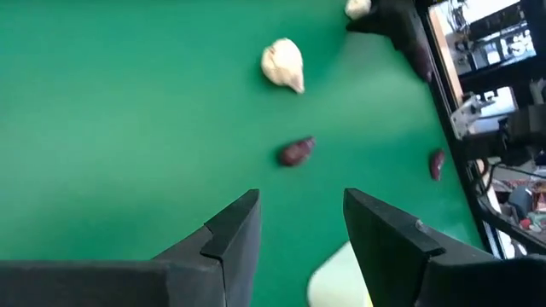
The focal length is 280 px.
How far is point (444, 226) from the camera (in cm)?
50.8
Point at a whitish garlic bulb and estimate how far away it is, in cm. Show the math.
Pixel: (281, 58)
Edge pixels: (280, 39), (283, 85)
Apparent span = √((283 − 280)² + (85 − 39)²) = 46 px
Real span ≈ 4.7 cm
Depth = focal length × real span ÷ apparent span = 280 × 4.7 ÷ 46 = 28.6 cm
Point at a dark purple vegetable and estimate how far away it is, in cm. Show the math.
Pixel: (294, 154)
Edge pixels: (293, 142), (302, 161)
Apparent span = √((302 − 293)² + (161 − 142)²) = 21 px
Real span ≈ 2.3 cm
Depth = focal length × real span ÷ apparent span = 280 × 2.3 ÷ 21 = 30.7 cm
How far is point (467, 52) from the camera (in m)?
3.33
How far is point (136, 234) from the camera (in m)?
0.21
